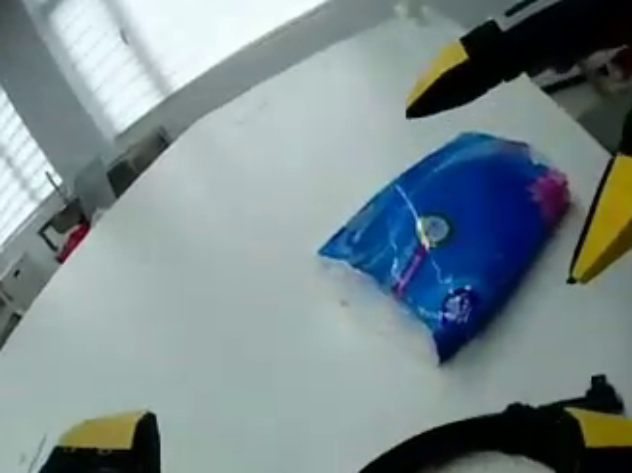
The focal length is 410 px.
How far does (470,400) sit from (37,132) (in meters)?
3.464

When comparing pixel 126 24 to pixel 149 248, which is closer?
pixel 149 248

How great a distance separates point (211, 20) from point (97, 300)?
6.331 ft

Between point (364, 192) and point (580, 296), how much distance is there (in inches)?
9.14

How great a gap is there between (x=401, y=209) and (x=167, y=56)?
94.39 inches

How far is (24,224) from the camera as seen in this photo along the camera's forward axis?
3.278 m

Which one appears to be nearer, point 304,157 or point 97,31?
point 304,157

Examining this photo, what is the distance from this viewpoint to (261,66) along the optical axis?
209.3cm

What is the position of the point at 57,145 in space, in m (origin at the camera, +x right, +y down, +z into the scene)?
(-2.022, -0.672, 2.663)

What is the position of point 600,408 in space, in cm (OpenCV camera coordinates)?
(10.8, 6.9, 12.2)

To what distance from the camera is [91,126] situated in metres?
2.509

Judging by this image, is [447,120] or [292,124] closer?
[447,120]

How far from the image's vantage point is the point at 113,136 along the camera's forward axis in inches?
99.70

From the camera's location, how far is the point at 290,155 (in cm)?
58.2

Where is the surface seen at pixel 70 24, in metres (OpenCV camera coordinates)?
(-1.669, -1.358, 2.088)

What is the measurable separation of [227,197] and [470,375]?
1.542 ft

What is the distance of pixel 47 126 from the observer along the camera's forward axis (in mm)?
2573

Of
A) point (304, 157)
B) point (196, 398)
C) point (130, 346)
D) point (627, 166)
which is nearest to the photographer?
point (627, 166)

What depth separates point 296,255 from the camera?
13.77 inches

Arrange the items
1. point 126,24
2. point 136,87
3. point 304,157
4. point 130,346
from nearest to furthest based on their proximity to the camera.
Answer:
1. point 130,346
2. point 304,157
3. point 126,24
4. point 136,87

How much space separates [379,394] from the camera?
19.6cm

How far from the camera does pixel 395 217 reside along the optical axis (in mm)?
211

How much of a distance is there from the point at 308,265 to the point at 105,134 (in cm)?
275.4
